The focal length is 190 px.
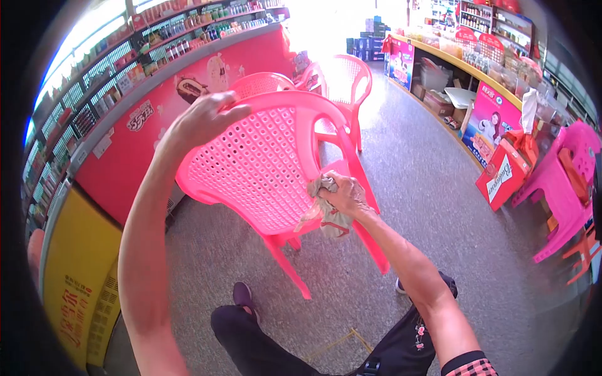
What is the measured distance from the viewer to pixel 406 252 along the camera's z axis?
302 mm

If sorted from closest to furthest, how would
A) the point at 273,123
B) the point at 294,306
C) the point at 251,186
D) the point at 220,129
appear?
the point at 220,129 → the point at 273,123 → the point at 251,186 → the point at 294,306

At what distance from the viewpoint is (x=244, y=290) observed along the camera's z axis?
0.761 metres

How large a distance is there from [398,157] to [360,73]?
2.062ft

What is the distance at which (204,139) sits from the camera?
0.206 meters

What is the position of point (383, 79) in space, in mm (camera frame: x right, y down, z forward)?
(985, -1684, 2299)

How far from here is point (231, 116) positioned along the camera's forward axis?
0.749ft

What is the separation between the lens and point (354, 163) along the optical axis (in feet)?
2.258

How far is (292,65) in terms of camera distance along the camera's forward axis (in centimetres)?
141.6

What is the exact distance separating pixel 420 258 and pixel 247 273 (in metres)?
0.849

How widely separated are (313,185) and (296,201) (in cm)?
5.6

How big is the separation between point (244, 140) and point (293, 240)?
676mm

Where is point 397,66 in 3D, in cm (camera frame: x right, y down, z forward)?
(103.2, -163.8, 186.8)

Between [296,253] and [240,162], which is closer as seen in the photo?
[240,162]

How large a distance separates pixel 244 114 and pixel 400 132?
58.09 inches

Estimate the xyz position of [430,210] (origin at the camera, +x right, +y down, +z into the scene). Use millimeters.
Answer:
(670, 82, 982)

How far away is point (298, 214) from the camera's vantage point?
0.461 meters

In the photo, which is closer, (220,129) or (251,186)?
(220,129)

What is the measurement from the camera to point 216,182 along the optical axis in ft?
1.236

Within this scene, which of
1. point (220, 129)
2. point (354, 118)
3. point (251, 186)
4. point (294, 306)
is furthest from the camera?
point (354, 118)

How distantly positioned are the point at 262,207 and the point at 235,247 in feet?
2.201

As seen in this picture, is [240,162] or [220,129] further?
[240,162]

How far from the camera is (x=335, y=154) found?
4.459 feet
